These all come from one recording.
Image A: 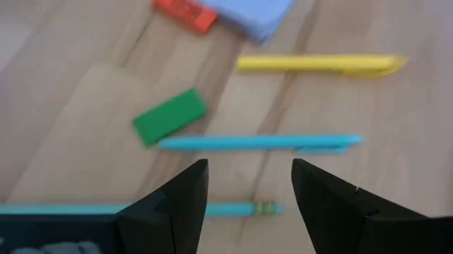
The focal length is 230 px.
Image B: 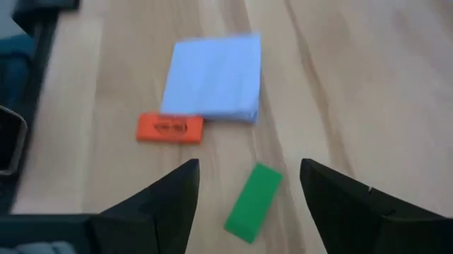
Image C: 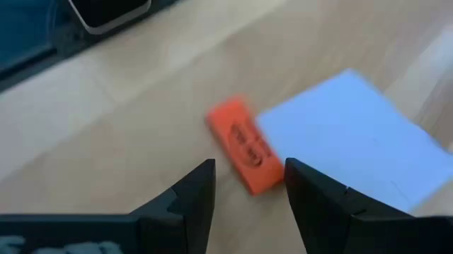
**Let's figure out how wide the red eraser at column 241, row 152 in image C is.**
I'd put it at 2.1 cm.

